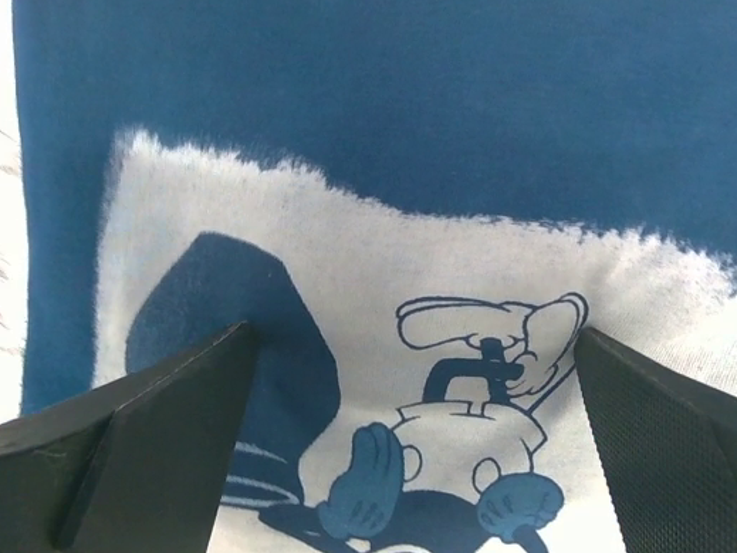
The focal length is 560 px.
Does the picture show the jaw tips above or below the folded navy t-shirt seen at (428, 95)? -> below
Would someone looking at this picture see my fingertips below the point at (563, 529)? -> no
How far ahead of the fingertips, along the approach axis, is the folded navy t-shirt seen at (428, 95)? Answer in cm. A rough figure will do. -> 3 cm
